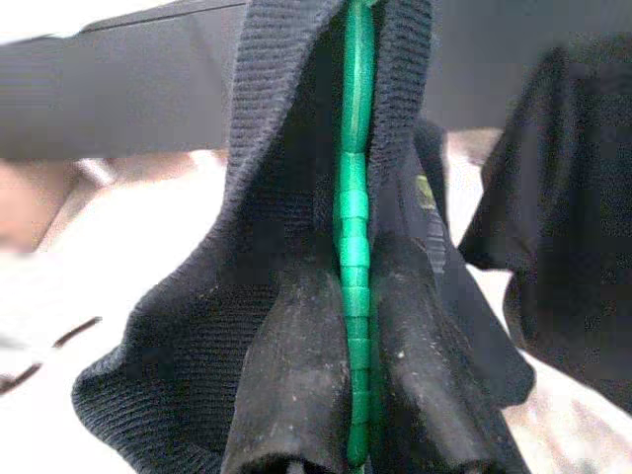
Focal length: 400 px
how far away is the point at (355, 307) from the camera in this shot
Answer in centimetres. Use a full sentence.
The point at (355, 307) sits 7.3 centimetres from the camera.

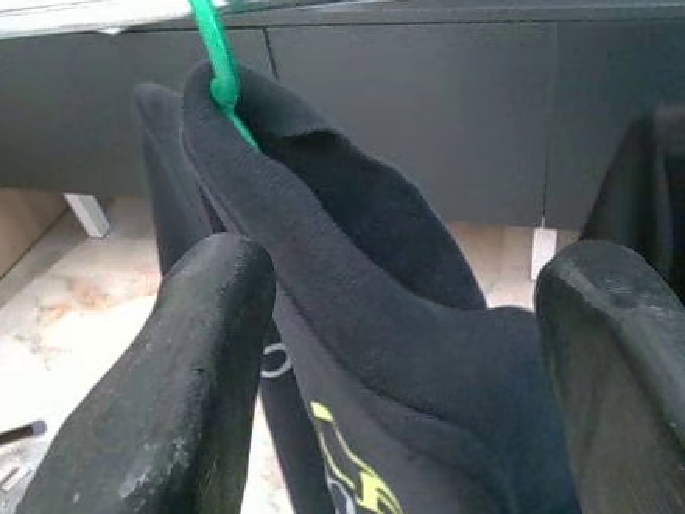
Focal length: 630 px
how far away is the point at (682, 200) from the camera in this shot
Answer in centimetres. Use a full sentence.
The point at (682, 200) sits 27.2 centimetres from the camera.

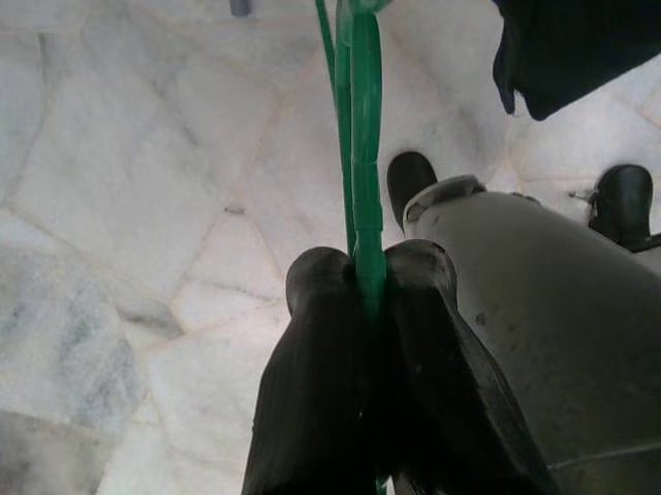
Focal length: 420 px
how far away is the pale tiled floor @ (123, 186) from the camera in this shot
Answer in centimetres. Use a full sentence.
The pale tiled floor @ (123, 186) sits 64.6 centimetres from the camera.

